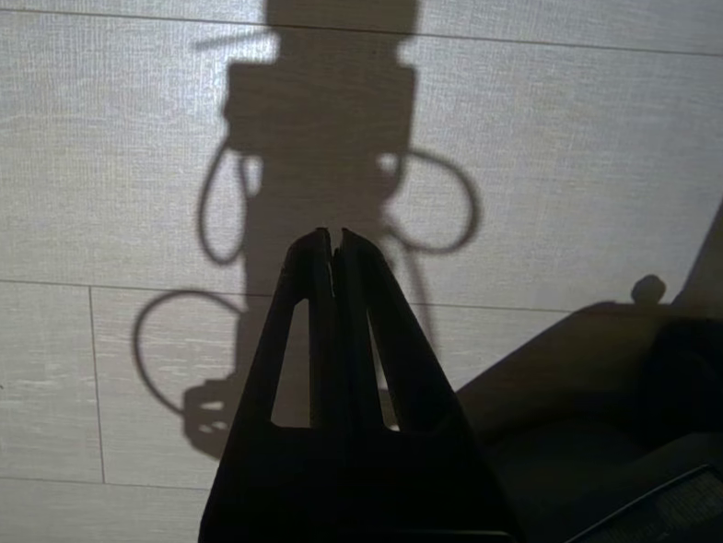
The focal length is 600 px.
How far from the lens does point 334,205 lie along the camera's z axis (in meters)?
0.446

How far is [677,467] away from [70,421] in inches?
17.52

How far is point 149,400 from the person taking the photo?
19.25 inches

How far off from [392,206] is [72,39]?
253 mm

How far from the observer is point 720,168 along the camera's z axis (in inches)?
18.62

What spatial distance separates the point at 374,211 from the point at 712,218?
25.6 centimetres

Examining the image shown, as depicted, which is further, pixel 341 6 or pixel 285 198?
pixel 285 198

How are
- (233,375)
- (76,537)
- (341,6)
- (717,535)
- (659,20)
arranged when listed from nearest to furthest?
(717,535) → (341,6) → (659,20) → (233,375) → (76,537)

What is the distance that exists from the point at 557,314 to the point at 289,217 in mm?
230

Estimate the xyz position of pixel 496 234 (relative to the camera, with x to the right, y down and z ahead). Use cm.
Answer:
(10.0, -2.8, 47.1)

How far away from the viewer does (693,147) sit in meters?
0.465

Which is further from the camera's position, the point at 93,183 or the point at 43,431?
the point at 43,431

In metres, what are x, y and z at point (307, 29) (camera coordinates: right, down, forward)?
(-0.037, -0.161, 0.399)

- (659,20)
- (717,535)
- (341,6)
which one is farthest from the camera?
(659,20)

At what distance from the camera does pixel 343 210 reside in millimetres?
449

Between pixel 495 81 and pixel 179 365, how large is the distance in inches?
12.76

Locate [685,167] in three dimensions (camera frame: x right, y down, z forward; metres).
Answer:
(0.233, -0.076, 0.470)

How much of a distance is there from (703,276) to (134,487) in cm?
51.1

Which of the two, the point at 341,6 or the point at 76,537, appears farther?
the point at 76,537

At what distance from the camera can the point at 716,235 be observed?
49.3cm

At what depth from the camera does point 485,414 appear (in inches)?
20.96

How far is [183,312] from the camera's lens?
0.462 meters

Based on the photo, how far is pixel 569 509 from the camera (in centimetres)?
34.9
